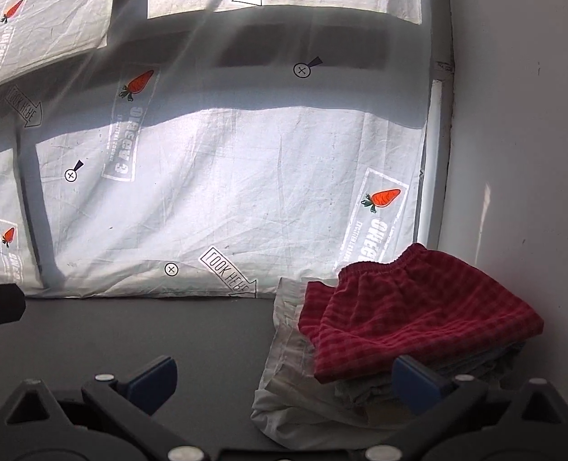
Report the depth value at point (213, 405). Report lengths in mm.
Around 380 mm.
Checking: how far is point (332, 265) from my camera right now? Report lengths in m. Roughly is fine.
About 0.65 m from the camera.
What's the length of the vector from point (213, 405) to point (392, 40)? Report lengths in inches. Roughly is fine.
Close to 25 in.
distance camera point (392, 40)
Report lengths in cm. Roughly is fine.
Its depth is about 51 cm.
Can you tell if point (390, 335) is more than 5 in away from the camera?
Yes.
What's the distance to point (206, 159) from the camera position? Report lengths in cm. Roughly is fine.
59 cm from the camera.
